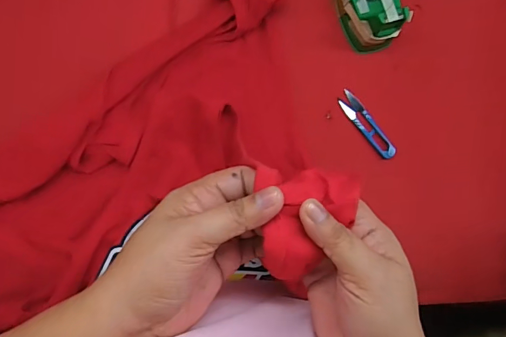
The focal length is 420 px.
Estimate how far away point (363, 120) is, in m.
0.550
